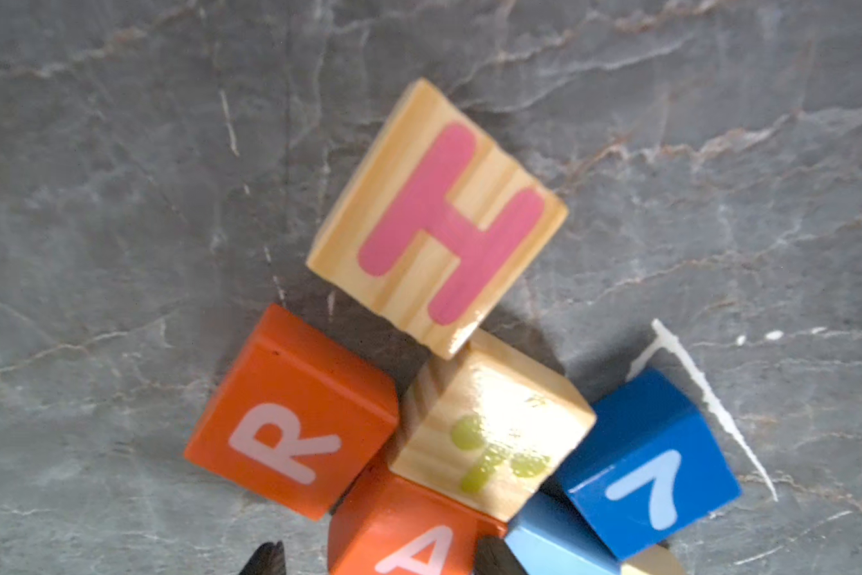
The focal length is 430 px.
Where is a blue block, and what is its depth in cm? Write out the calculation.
Location: (644, 478)
Edges: (577, 509), (706, 424)
Size in pixels = √((706 − 577)² + (509 − 424)²) = 154 px
Actual size ≈ 2.9 cm
Distance from the camera = focal length × actual size ÷ size in pixels = 430 × 2.9 ÷ 154 = 8.1 cm
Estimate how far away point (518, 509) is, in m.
0.090
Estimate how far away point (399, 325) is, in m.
0.071
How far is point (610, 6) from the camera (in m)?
0.067
